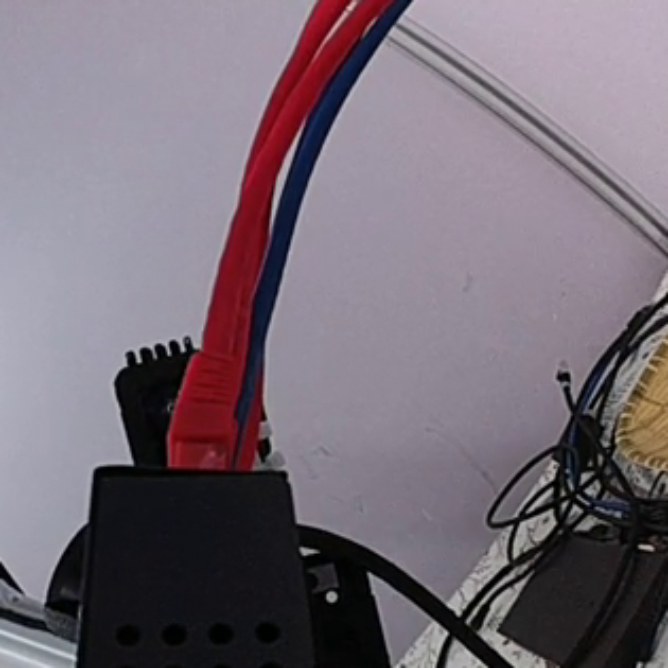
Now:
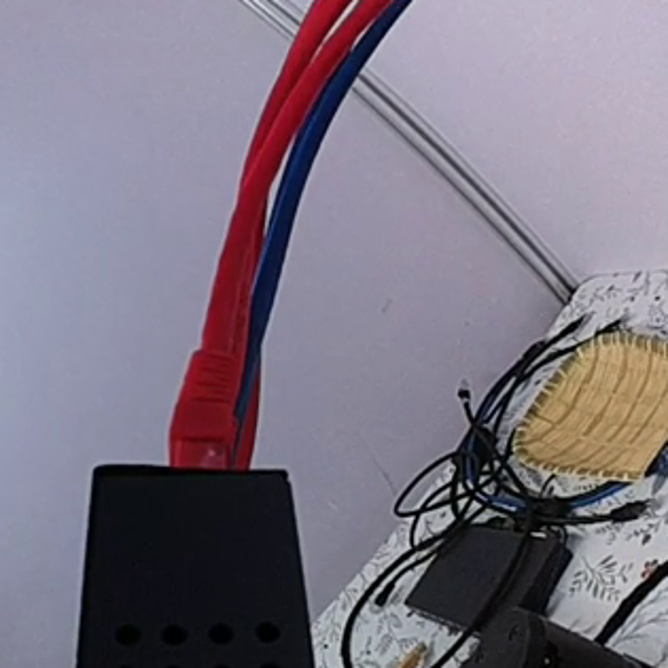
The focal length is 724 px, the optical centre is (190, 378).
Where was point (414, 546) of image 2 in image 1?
[513, 559]
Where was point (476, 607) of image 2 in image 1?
[574, 636]
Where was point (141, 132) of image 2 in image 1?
[172, 125]
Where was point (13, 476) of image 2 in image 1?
[76, 506]
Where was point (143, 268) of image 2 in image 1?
[191, 271]
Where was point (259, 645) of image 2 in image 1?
on the gripper
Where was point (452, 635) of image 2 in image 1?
out of view
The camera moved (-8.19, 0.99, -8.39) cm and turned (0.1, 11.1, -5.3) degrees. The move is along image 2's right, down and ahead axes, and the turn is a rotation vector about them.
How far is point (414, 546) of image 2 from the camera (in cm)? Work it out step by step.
In image 1: (513, 559)
Lens distortion: too large to triangulate
Estimated depth ≈ 75.4 cm
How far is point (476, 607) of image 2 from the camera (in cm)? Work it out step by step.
In image 1: (574, 636)
Lens distortion: too large to triangulate
Estimated depth ≈ 57.1 cm
